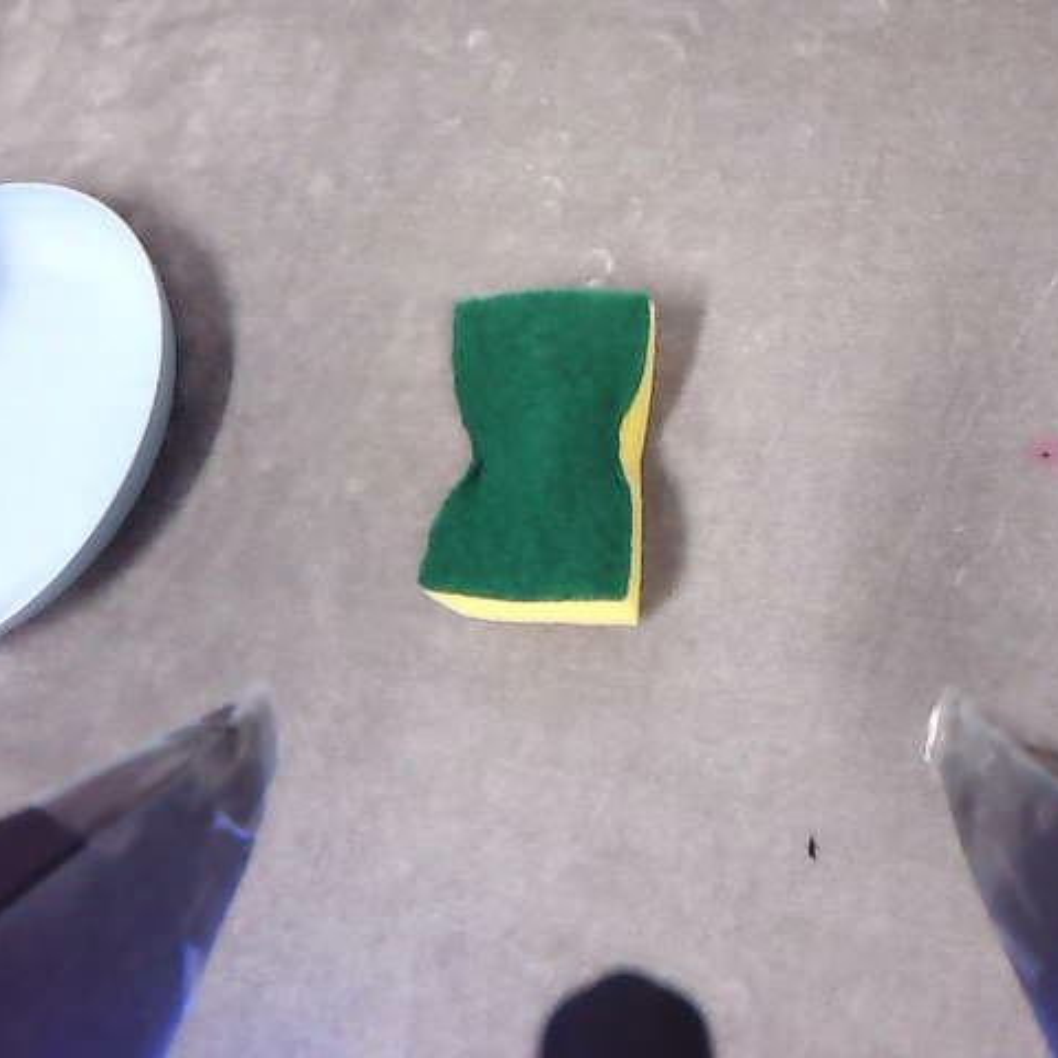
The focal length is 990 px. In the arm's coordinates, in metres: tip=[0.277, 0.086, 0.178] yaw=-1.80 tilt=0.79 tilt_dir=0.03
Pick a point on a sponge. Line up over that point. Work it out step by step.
Sponge: at (543, 457)
Going straight down, the gripper lands at: (748, 830)
Gap right in the image ~ -0.053 m
Gap up in the image ~ 0.106 m
Image right, in the arm's axes = (cos(yaw), sin(yaw)) = (cos(-1.80), sin(-1.80)) = (-0.227, -0.974)
Image up, in the arm's axes = (-sin(yaw), cos(yaw)) = (0.974, -0.227)
Move = gap right * image right + gap up * image up = -0.053 * (-0.227, -0.974) + 0.106 * (0.974, -0.227) = (0.115, 0.028) m
Target = tip + move = (0.277, 0.086) + (0.115, 0.028) = (0.392, 0.114) m
Length of the move = sqrt(0.115**2 + 0.028**2) = 0.118 m
Lined up already (within 0.02 m)? 0.118 >= 0.02, so no
